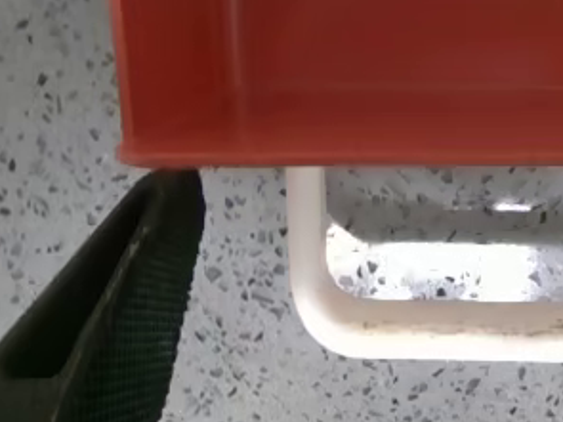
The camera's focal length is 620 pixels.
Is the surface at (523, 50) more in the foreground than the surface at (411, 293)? Yes.
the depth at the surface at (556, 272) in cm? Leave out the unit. 16.4
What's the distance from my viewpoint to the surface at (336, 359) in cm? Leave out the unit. 18.4
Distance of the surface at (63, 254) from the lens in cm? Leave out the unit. 18.8
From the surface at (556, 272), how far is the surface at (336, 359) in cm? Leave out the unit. 6.9
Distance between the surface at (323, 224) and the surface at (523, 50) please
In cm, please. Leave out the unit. 6.9
